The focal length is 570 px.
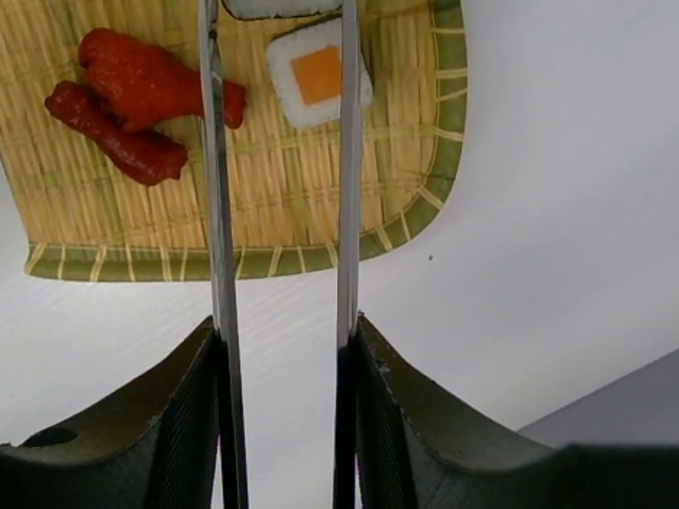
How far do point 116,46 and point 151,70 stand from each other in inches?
0.61

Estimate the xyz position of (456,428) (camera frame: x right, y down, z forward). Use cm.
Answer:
(1.6, 2.4, 8.0)

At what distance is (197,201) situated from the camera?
26.9 cm

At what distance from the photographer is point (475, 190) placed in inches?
12.17

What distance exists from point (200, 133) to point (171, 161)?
26 mm

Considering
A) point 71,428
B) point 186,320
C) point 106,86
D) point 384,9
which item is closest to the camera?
point 71,428

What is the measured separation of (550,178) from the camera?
1.030 ft

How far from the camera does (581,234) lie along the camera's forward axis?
1.090 ft

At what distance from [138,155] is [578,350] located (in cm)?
29.0

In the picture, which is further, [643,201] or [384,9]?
[643,201]

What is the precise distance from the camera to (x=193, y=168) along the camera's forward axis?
26.6 centimetres

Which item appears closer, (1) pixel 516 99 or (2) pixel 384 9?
(2) pixel 384 9

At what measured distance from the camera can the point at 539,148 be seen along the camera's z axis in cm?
30.5

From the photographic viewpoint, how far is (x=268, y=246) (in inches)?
10.78

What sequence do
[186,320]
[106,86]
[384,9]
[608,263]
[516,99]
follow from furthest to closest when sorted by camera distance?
[608,263] → [186,320] → [516,99] → [384,9] → [106,86]

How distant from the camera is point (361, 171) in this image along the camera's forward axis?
25.3 cm

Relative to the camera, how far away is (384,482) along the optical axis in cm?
9.1

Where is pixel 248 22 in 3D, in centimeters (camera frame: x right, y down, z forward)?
(-4.0, -10.3, 24.7)

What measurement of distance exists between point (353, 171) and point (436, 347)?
147 mm

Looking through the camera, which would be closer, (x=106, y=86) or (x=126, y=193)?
(x=106, y=86)

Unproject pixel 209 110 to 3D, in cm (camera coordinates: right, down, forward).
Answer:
(-5.5, -6.0, 23.4)

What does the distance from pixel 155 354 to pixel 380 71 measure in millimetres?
197

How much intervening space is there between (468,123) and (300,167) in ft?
0.293
